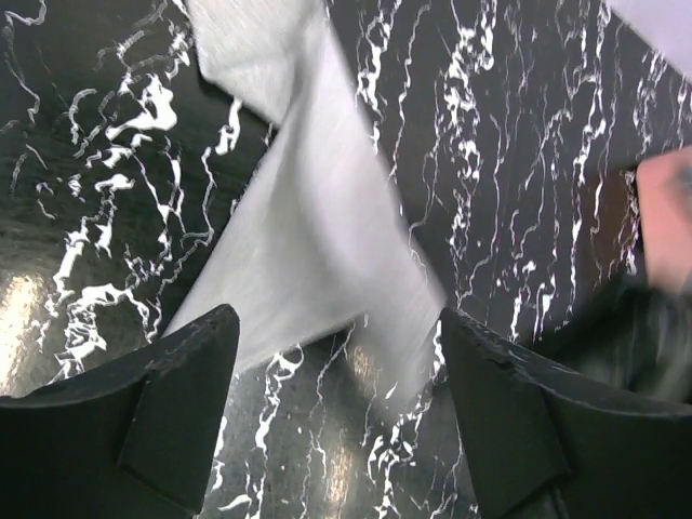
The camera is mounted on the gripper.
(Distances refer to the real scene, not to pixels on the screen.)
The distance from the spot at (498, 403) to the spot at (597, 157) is 58 cm.
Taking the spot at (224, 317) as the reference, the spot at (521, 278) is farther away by 34 cm.
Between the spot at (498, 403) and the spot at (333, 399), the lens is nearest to the spot at (498, 403).
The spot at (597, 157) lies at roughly 56 cm from the camera.
